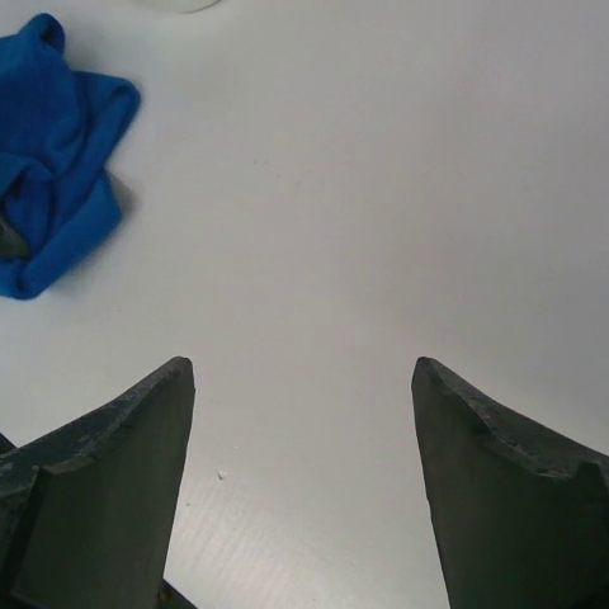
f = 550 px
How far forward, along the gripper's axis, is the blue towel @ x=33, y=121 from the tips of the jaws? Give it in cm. About 31.5 centimetres, forward only.
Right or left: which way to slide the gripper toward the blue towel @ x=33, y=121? Looks like left.
